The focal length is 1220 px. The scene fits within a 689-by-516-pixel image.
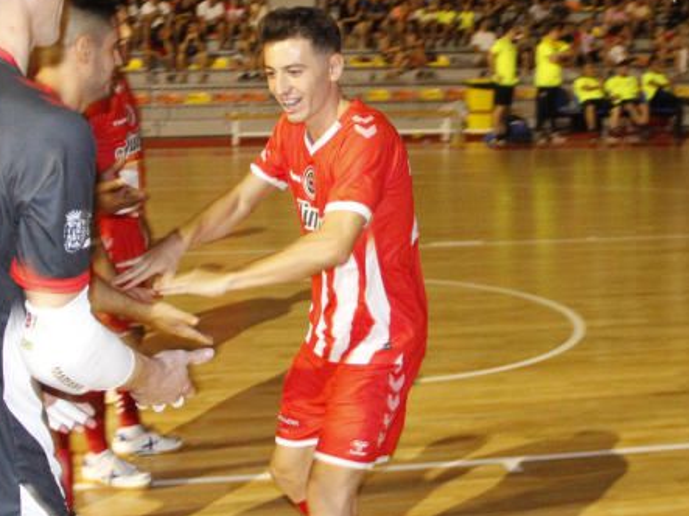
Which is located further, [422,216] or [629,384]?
[422,216]

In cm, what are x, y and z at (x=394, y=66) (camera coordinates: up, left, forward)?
(325, -85, 2057)

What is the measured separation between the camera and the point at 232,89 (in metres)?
20.1

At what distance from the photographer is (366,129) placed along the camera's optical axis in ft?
11.4

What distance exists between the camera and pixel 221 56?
2063 cm

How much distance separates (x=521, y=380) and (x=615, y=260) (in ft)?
11.6

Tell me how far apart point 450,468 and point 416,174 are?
33.8 ft

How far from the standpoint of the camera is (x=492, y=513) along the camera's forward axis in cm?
473

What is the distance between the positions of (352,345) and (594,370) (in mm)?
3405

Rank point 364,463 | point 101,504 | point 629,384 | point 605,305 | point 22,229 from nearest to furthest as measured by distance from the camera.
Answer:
point 22,229, point 364,463, point 101,504, point 629,384, point 605,305

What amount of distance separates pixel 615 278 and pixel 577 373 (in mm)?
2609

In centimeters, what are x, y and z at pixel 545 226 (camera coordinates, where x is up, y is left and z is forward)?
(30, -187, 1130)

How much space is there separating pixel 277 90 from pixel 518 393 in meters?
3.16

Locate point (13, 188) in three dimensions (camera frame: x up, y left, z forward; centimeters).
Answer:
(11, 52, 192)

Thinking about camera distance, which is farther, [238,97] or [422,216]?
[238,97]

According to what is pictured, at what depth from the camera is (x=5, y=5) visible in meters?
2.05

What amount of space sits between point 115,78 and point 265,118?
14896mm

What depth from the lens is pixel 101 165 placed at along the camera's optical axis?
4.76m

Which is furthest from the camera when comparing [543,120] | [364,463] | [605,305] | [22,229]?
[543,120]

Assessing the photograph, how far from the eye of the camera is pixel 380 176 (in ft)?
11.3

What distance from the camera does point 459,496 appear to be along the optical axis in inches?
193

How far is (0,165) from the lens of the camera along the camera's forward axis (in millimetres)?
1911

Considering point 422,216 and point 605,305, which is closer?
point 605,305
